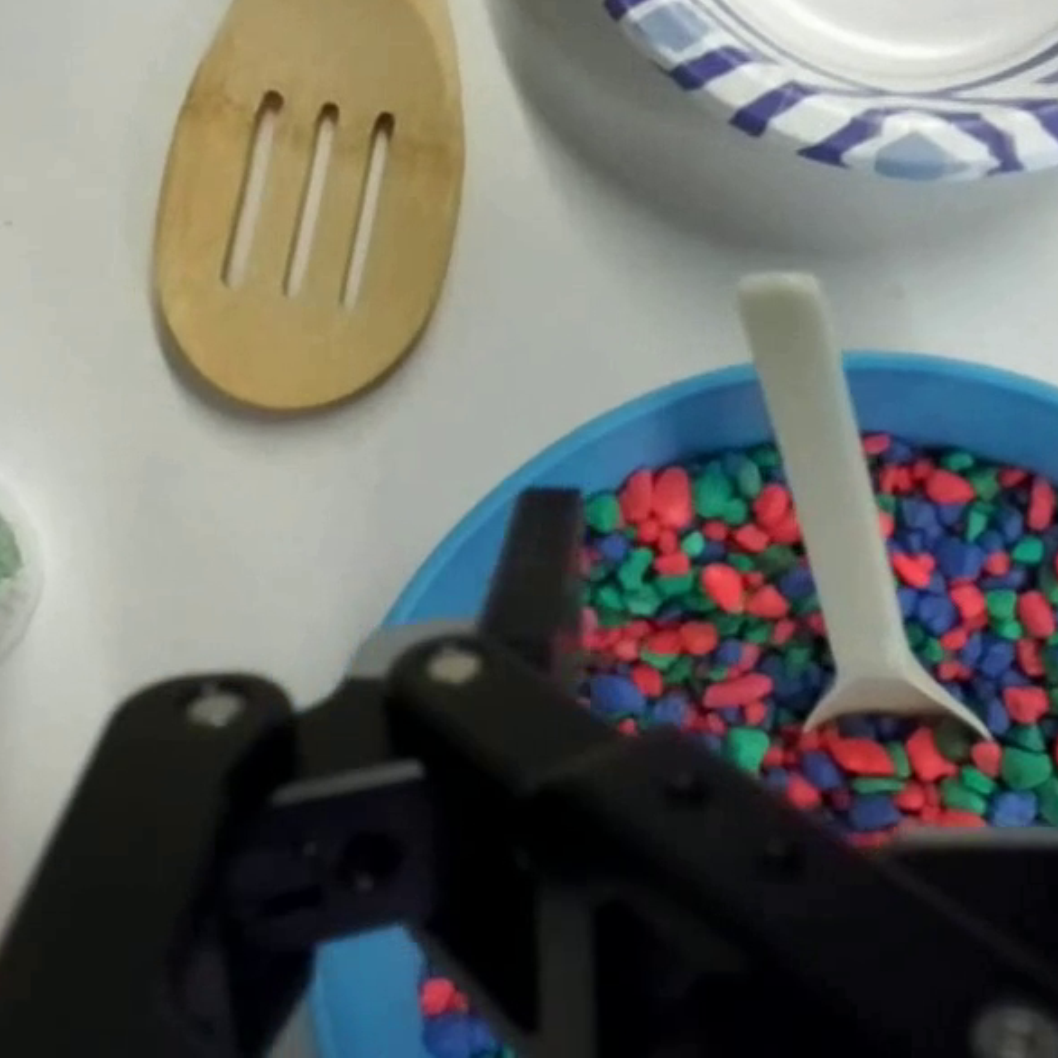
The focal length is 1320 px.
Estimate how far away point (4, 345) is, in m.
0.277
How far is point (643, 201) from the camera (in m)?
0.275
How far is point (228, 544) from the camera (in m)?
0.274
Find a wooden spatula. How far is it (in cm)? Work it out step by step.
Pixel: (311, 170)
Edge pixels: (200, 63), (460, 97)
Size in pixels = √((460 − 200)² + (97 − 63)²) = 262 px
Real size ≈ 5.4 cm
Distance = focal length × real size / size in pixels = 1320 × 5.4 / 262 = 27.2 cm
